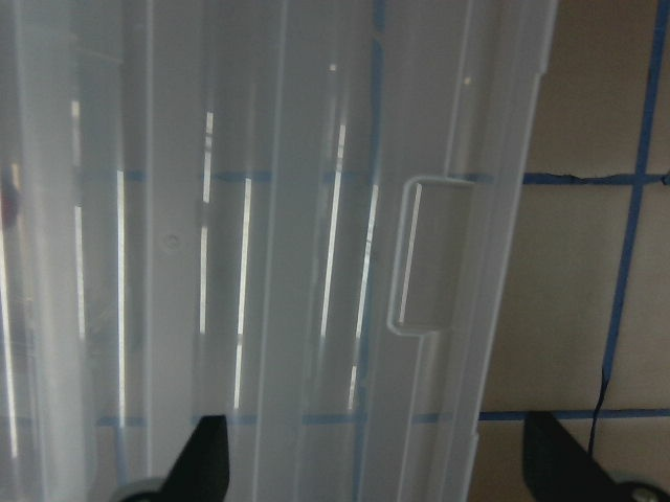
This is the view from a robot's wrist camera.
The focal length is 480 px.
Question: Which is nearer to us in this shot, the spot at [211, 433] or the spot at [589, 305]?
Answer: The spot at [211, 433]

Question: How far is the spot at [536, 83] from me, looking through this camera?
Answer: 16.3in

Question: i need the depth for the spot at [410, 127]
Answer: 16.4in

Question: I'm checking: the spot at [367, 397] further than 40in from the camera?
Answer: No

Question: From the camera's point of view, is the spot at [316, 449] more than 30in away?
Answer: No

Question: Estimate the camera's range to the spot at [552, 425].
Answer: 5.3in

